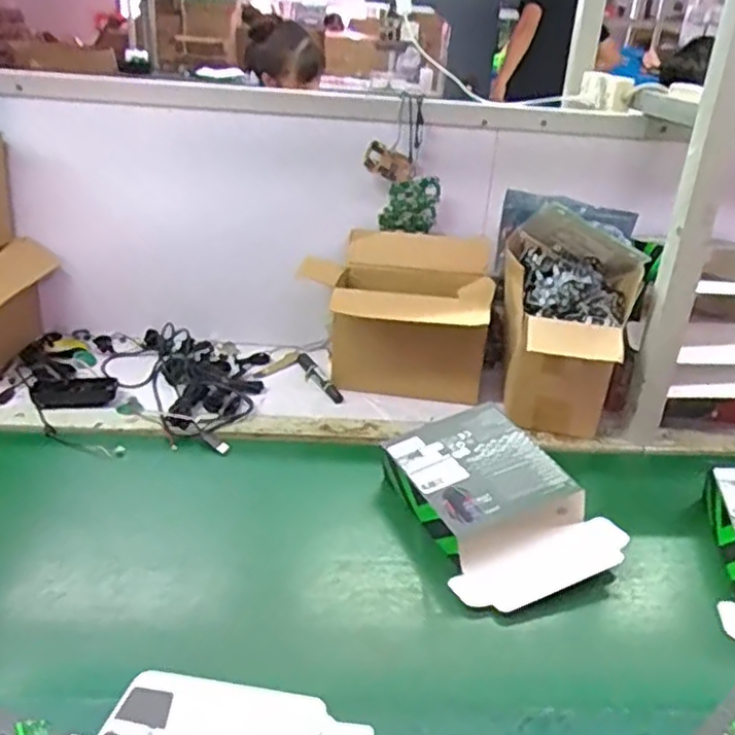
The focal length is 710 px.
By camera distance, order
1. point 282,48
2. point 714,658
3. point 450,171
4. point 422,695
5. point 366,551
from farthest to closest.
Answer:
1. point 282,48
2. point 450,171
3. point 366,551
4. point 714,658
5. point 422,695

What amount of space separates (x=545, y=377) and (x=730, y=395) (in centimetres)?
28.0

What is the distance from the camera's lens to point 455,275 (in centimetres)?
119.5

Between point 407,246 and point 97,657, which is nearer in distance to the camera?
point 97,657

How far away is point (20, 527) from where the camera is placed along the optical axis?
31.05 inches

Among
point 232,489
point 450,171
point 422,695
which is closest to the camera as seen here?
point 422,695

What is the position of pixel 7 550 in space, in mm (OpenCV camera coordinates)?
(-387, 197, 761)

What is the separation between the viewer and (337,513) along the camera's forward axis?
2.728ft

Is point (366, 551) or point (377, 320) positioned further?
point (377, 320)

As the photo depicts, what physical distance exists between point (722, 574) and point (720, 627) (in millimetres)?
84

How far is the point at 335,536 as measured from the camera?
79.3 cm

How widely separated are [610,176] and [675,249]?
26.8 centimetres

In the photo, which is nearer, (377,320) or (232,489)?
(232,489)

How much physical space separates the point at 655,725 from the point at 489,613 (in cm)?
17.1

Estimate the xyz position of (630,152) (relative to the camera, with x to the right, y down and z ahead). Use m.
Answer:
(0.400, -0.327, 1.076)

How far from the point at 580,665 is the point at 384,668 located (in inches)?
7.11

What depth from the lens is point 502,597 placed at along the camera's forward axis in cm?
71.3

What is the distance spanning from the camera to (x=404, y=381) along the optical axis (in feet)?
3.566

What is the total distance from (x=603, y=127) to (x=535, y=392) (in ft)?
1.436

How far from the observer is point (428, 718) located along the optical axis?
0.590m

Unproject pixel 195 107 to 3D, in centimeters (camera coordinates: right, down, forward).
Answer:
(-30.5, -46.0, 125.1)

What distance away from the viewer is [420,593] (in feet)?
2.363

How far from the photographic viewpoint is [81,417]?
975 millimetres
